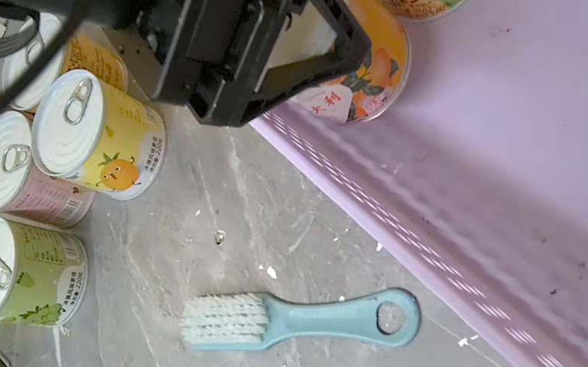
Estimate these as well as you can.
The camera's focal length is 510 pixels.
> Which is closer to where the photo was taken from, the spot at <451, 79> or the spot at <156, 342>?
The spot at <451, 79>
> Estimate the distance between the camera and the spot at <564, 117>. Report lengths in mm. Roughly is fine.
About 271mm
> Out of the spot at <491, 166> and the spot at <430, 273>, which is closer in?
The spot at <430, 273>
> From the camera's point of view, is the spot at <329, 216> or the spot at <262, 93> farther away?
The spot at <329, 216>
